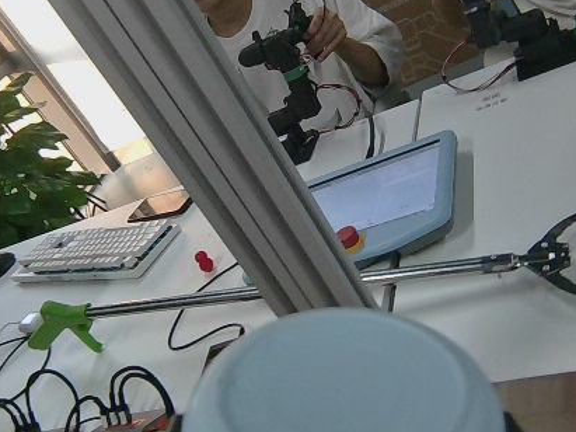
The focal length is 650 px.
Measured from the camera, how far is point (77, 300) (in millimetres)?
1161

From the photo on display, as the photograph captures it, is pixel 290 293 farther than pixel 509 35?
No

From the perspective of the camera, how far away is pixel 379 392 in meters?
0.12

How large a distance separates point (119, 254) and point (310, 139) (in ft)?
1.29

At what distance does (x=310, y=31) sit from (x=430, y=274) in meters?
0.65

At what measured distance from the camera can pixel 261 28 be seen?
1431 mm

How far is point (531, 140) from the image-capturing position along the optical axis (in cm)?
84.6

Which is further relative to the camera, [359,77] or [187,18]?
[359,77]

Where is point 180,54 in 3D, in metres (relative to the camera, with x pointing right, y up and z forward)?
(-0.058, 0.087, 0.348)

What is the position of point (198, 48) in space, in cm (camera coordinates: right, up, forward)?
(-4.8, 9.0, 34.8)

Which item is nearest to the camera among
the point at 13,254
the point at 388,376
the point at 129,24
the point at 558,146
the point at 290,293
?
the point at 388,376

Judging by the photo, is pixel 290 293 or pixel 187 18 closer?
pixel 187 18

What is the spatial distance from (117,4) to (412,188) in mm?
564

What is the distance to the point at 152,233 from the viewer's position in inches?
45.76

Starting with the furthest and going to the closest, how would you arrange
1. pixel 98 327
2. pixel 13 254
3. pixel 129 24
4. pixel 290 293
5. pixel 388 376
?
1. pixel 13 254
2. pixel 98 327
3. pixel 290 293
4. pixel 129 24
5. pixel 388 376

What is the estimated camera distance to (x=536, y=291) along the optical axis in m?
0.65

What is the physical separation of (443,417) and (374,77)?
1.32 metres

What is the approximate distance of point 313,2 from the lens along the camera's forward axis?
1.40 meters

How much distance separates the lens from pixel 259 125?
1.264ft

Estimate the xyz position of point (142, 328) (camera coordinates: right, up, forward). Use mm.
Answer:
(-216, -167, 969)

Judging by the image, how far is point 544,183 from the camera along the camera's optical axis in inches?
30.23

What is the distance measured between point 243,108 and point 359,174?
587mm

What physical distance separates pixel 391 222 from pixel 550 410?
14.84 inches
